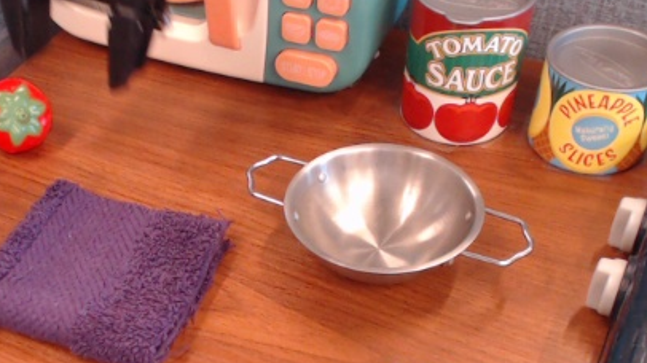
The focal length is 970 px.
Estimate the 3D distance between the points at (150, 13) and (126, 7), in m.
0.012
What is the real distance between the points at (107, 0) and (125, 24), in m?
0.018
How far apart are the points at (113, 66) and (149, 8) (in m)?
0.034
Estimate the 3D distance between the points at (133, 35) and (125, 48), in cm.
0.9
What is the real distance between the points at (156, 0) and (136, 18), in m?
0.013
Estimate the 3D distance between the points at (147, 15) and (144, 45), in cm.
3.1
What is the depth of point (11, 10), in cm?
49.5
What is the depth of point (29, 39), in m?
0.511
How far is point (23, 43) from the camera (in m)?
0.507
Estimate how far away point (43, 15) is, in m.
0.516
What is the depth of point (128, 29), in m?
0.473
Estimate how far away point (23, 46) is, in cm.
50.9
